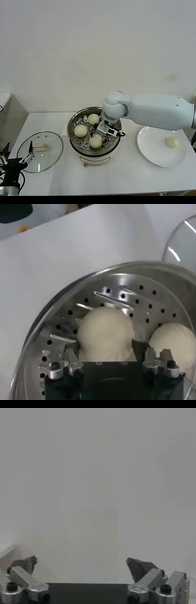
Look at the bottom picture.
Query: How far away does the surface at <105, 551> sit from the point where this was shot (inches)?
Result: It's about 27 inches away.
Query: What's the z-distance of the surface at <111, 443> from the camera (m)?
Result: Somewhere near 0.65 metres.
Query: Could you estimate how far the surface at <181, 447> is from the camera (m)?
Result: Roughly 0.63 metres.
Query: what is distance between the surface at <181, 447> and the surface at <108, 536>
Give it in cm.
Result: Approximately 31 centimetres.
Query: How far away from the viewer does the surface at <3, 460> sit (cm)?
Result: Estimated at 68 centimetres.
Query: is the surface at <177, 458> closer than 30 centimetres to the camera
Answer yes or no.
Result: no
